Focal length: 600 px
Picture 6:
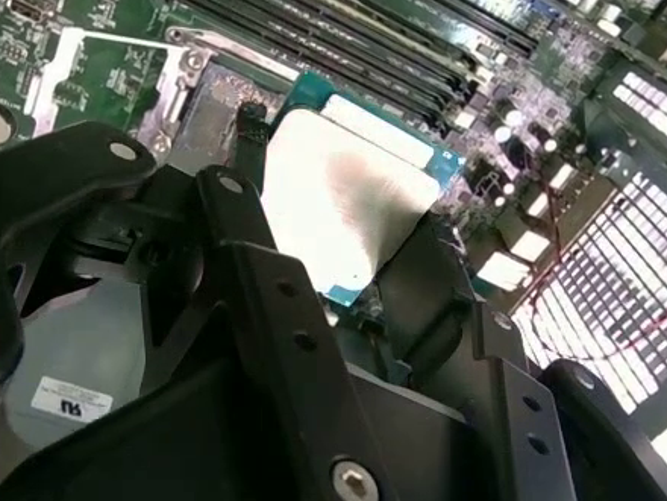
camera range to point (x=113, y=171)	10 centimeters
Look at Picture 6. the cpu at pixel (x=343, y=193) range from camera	14 centimeters
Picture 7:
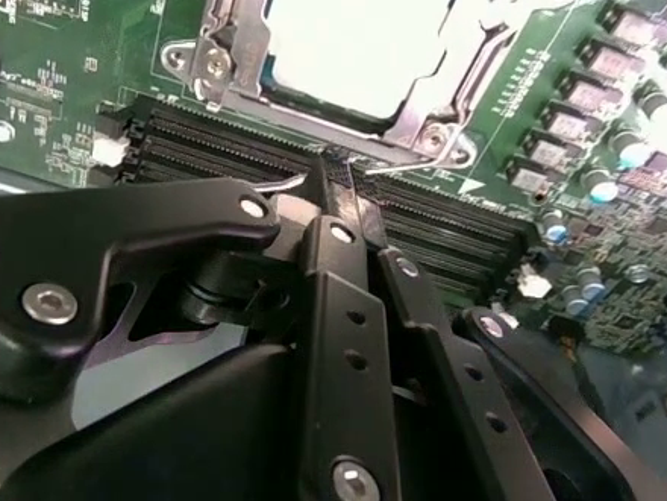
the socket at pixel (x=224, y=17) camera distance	16 centimeters
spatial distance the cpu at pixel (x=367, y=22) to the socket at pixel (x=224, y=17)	4 centimeters
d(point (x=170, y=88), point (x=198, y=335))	10 centimeters
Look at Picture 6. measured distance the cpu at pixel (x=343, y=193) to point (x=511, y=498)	9 centimeters
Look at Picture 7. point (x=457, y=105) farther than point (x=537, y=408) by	7 centimeters
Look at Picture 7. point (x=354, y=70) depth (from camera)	17 centimeters
